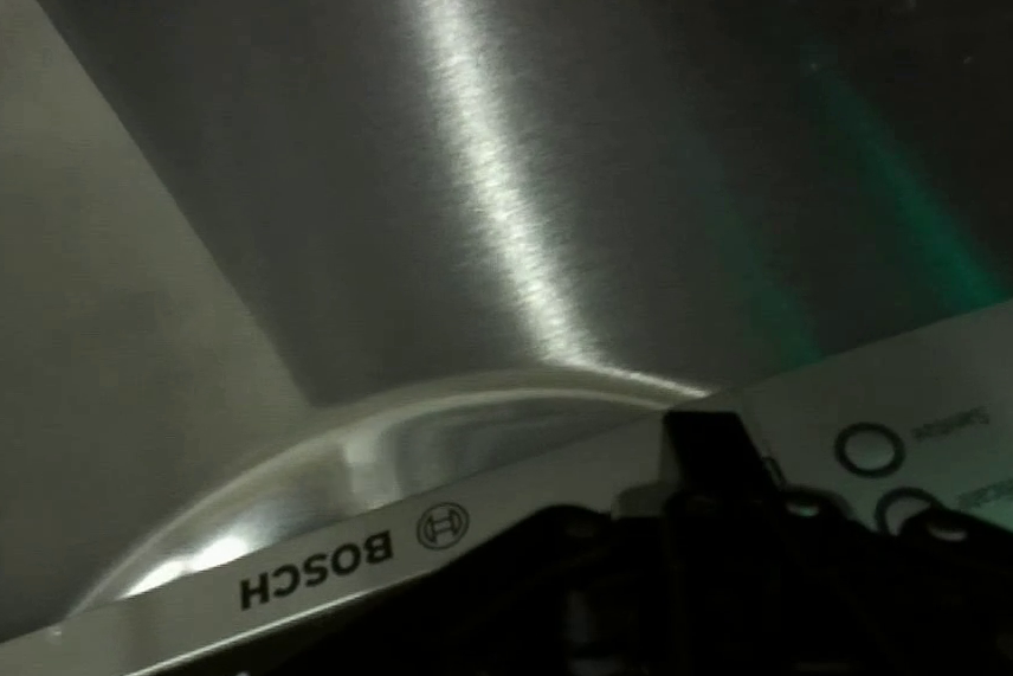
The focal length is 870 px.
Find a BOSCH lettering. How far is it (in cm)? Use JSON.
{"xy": [275, 585], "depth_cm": 18.4}
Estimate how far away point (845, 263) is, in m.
0.232
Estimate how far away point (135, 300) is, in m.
0.303
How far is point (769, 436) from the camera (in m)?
0.182
